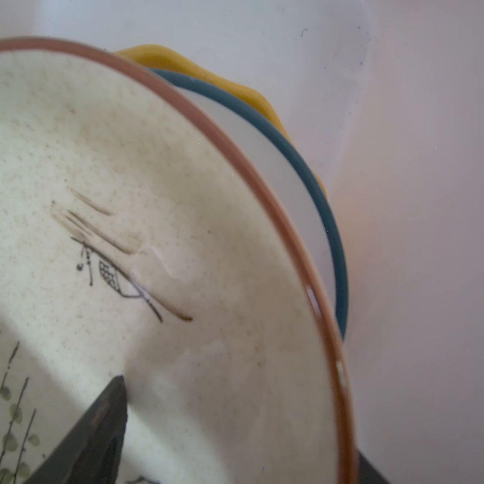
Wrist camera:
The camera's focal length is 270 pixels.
Operator: how far should the hand go to the side and up or down to be in front of the cream plate at pixel (76,244)
Robot: Needs 4.0 centimeters left and 4.5 centimeters up to point at the cream plate at pixel (76,244).
Operator: What's the approach distance from the fingertips to the cream plate at pixel (76,244)?
Robot: It's 1.7 centimeters.
